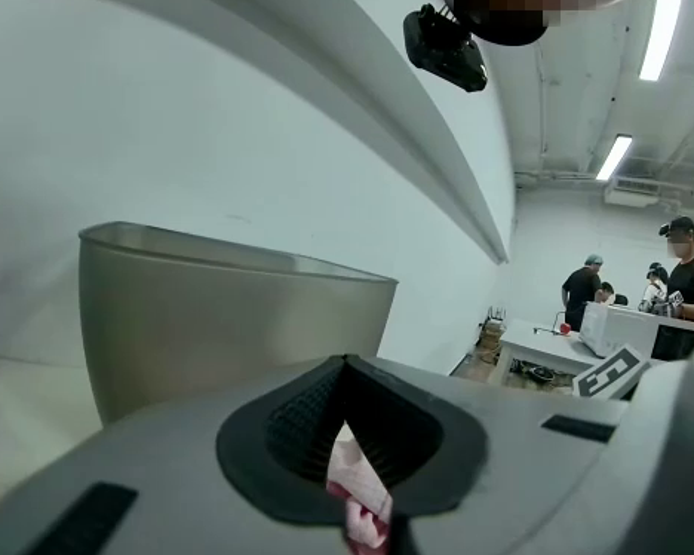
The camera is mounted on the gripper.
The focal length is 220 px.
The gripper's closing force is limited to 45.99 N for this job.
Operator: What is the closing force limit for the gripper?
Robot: The closing force limit is 45.99 N.
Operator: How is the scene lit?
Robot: It is lit by bright tube-style lights on the ceiling.
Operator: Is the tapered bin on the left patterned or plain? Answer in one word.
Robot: Plain
Operator: Verify: the basket at [215, 333] has smaller depth from the camera than point [267, 147].
Robot: Yes
Operator: How far does the camera sit from point [193, 275]? Measure in centimeters. Leave out the unit.
Robot: 11.8
Operator: Nearer to camera: point [430, 322], or point [169, 85]?
Robot: point [169, 85]
Operator: Distance of point [516, 269] from camera < 700 cm?
Robot: Yes
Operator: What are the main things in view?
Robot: A bin, gripper, pinkish cloth, tables, people and ceiling lights
